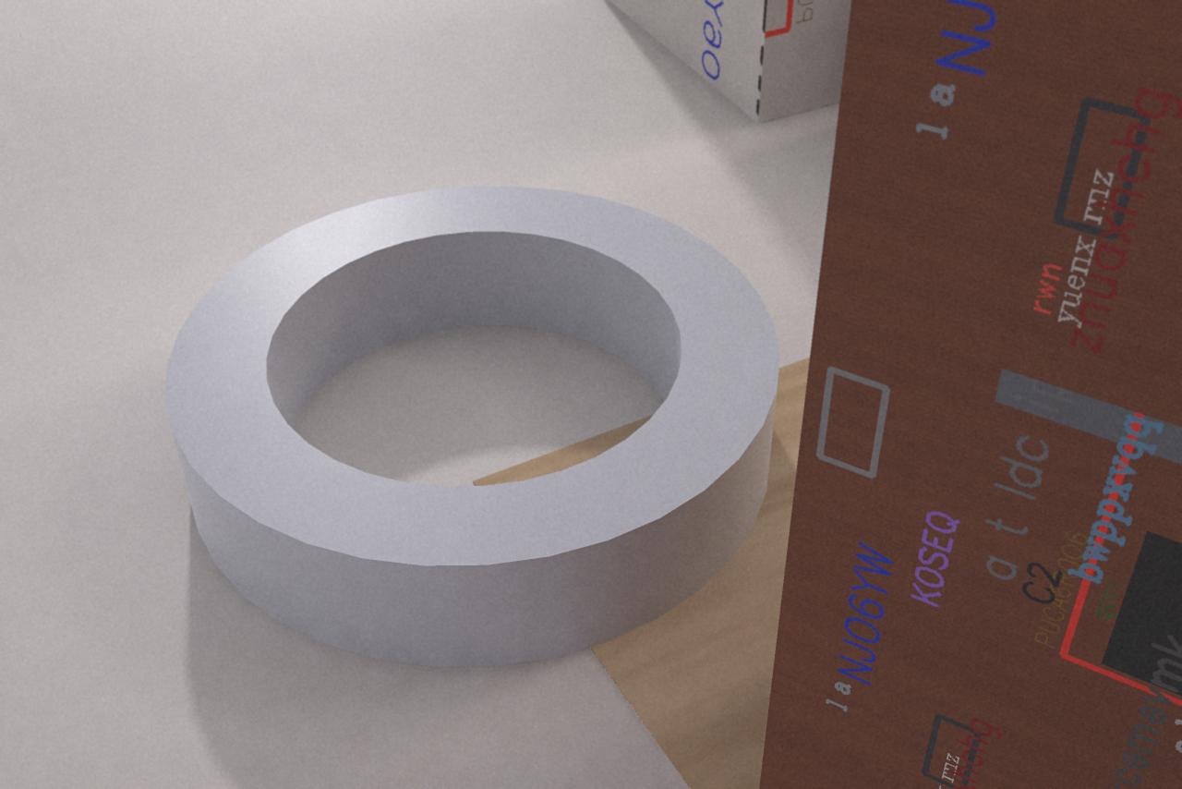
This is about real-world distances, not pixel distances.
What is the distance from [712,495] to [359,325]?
0.094 m

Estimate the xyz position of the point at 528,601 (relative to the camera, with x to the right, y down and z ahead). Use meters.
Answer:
(-0.010, 0.033, 0.224)

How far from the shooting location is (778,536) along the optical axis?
10.02 inches

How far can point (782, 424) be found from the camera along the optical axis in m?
0.278

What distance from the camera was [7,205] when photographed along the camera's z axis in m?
0.343

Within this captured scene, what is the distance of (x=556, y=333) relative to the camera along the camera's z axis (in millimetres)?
302

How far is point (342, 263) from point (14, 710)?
0.338 ft

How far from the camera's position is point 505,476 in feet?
0.877

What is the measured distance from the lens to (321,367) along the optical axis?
0.286 metres

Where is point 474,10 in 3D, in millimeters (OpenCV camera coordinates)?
(-35, -116, 427)

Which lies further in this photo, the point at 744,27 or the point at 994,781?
the point at 744,27

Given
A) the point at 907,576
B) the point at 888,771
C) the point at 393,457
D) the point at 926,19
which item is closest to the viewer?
the point at 926,19

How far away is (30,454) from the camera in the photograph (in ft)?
0.897

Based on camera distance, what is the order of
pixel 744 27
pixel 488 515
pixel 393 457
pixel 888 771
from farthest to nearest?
1. pixel 744 27
2. pixel 393 457
3. pixel 488 515
4. pixel 888 771

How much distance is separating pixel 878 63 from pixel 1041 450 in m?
0.040

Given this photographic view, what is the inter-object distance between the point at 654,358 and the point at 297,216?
106 millimetres

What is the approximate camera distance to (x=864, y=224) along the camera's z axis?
0.421 feet

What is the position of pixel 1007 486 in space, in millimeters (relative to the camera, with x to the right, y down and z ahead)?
(40, 9, 137)

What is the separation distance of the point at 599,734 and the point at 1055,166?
0.438 ft

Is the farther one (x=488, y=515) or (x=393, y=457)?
(x=393, y=457)

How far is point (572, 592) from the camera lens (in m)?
0.225

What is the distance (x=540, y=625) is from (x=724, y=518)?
3.7cm

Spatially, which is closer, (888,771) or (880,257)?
(880,257)
